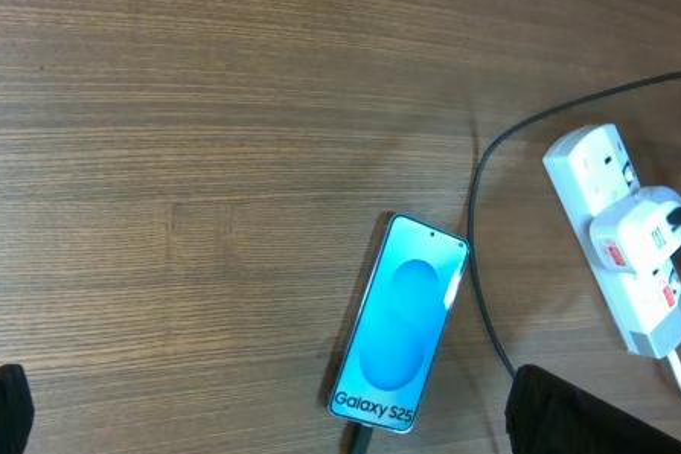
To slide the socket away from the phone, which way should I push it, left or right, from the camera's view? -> right
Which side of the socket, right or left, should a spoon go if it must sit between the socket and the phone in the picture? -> left
